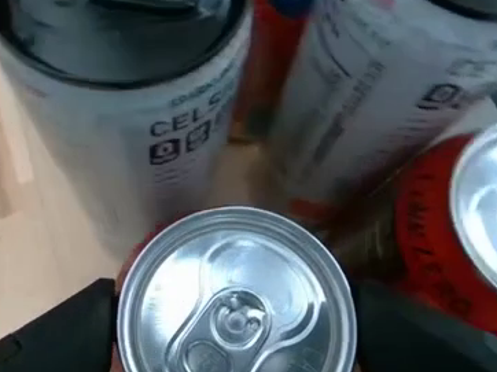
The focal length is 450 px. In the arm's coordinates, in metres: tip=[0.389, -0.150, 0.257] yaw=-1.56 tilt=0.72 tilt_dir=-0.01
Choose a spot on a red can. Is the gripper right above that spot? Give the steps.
Red can: pixel (232, 328)
Where the gripper would land: (237, 293)
Gap right in the picture ≈ -0.002 m
Gap up in the picture ≈ -0.010 m
Picture right, in the arm's axes = (cos(yaw), sin(yaw)) = (cos(-1.56), sin(-1.56)) = (0.011, -1.000)
Picture up, in the arm's axes = (-sin(yaw), cos(yaw)) = (1.000, 0.011)
Move = gap right · picture right + gap up · picture up = -0.002 · (0.011, -1.000) + (-0.010) · (1.000, 0.011) = (-0.010, 0.002) m
New position = tip + move = (0.389, -0.150) + (-0.010, 0.002) = (0.379, -0.148) m
Length of the move = √((-0.010)² + 0.002²) = 0.010 m
Lined up (within 0.02 m)? 0.010 < 0.02, so yes
